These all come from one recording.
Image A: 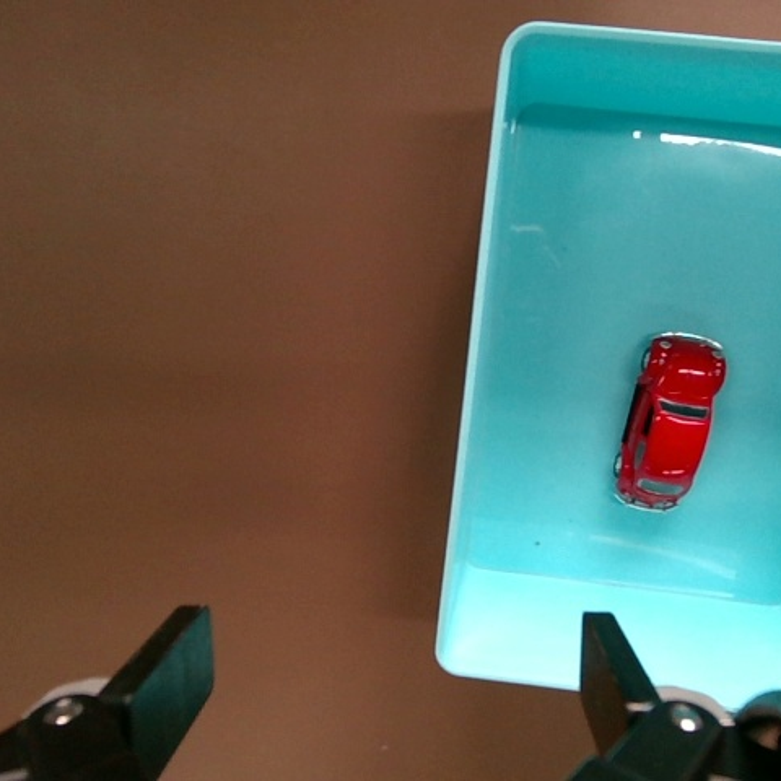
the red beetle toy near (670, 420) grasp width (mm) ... 48
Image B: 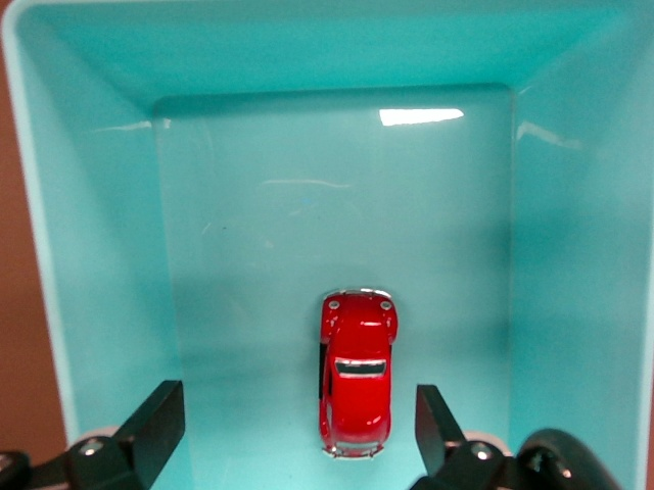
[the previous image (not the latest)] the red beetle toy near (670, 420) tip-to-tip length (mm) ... 108
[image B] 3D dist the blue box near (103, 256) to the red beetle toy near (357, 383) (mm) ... 146
